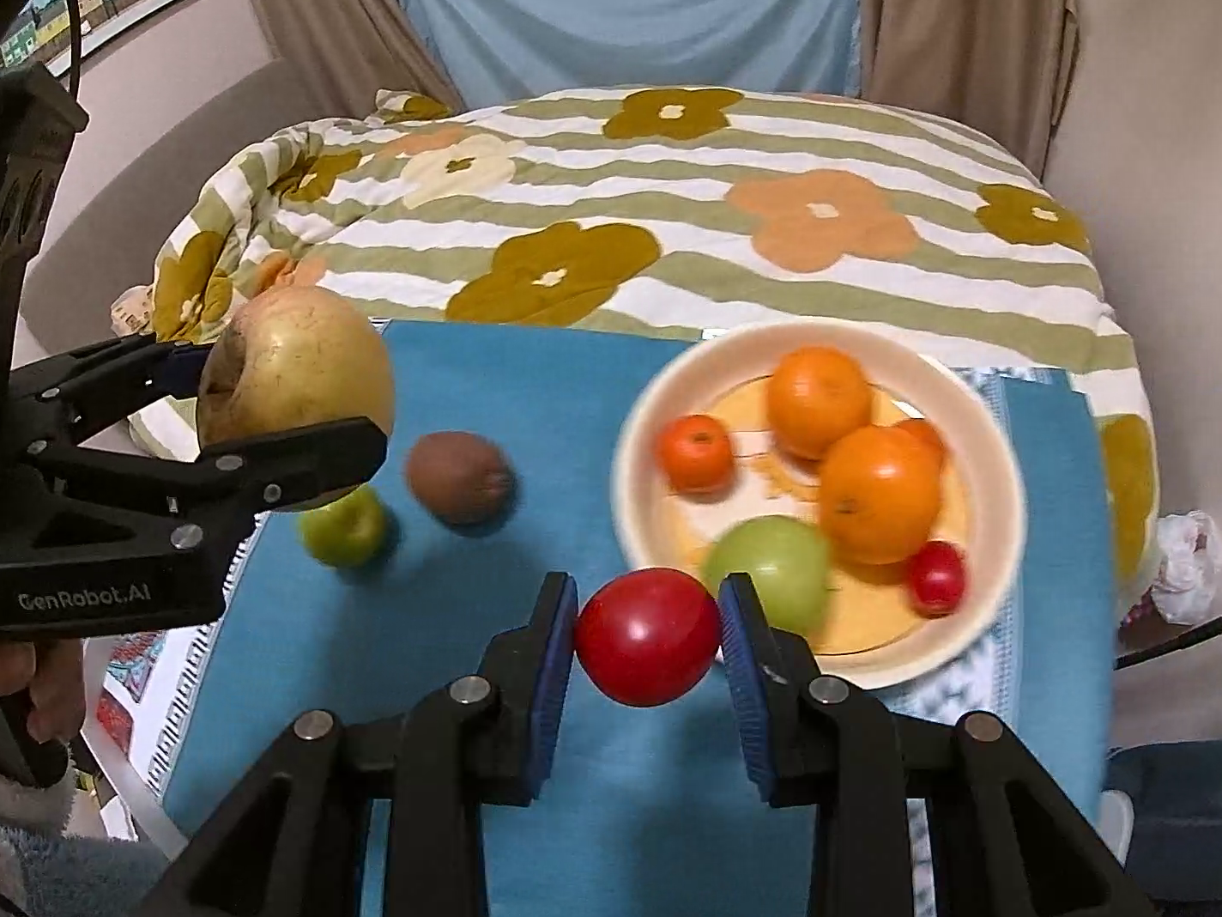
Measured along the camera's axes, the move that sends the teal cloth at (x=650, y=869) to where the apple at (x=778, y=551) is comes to 1.9 in to the right, 5.6 in up and 0.7 in forward.
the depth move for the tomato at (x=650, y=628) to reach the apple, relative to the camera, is farther
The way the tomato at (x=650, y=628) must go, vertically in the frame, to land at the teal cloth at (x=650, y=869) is down.
